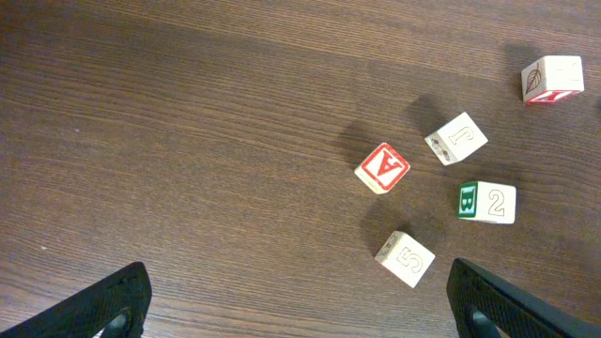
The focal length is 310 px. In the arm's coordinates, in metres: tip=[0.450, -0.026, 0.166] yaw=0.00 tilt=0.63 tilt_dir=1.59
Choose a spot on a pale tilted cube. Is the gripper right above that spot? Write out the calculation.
Pale tilted cube: pixel (454, 138)
Going straight down, the gripper lands at: (302, 243)
Error right in the picture ≈ 0.123 m
Error up in the picture ≈ 0.085 m
Picture right, in the arm's axes = (cos(yaw), sin(yaw)) = (cos(0.00), sin(0.00)) = (1.000, 0.000)
Picture up, in the arm's axes = (-sin(yaw), cos(yaw)) = (0.000, 1.000)
Move = error right * picture right + error up * picture up = 0.123 * (1.000, 0.000) + 0.085 * (0.000, 1.000) = (0.123, 0.085) m
New position = tip + move = (0.450, -0.026) + (0.123, 0.085) = (0.573, 0.059) m
Length of the move = sqrt(0.123^2 + 0.085^2) = 0.150 m
Lined up (within 0.02 m)? 0.150 >= 0.02, so no
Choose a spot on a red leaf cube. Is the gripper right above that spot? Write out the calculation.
Red leaf cube: pixel (553, 79)
Going straight down, the gripper lands at: (302, 243)
Error right in the picture ≈ 0.210 m
Error up in the picture ≈ 0.138 m
Picture right, in the arm's axes = (cos(yaw), sin(yaw)) = (cos(0.00), sin(0.00)) = (1.000, 0.000)
Picture up, in the arm's axes = (-sin(yaw), cos(yaw)) = (0.000, 1.000)
Move = error right * picture right + error up * picture up = 0.210 * (1.000, 0.000) + 0.138 * (0.000, 1.000) = (0.210, 0.138) m
New position = tip + move = (0.450, -0.026) + (0.210, 0.138) = (0.660, 0.112) m
Length of the move = sqrt(0.210^2 + 0.138^2) = 0.251 m
Lined up (within 0.02 m)? 0.251 >= 0.02, so no
